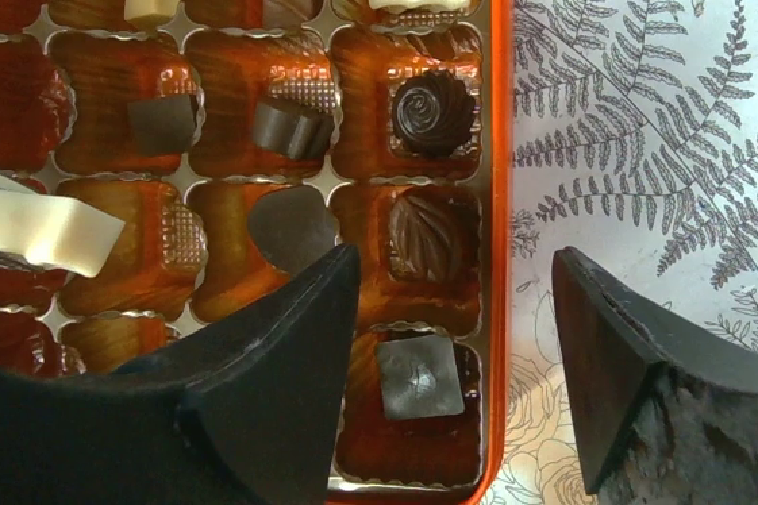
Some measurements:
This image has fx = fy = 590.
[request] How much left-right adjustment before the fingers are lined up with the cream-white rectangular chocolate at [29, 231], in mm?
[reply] Left: 116 mm
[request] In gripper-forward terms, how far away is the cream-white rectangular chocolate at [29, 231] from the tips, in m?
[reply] 0.010 m
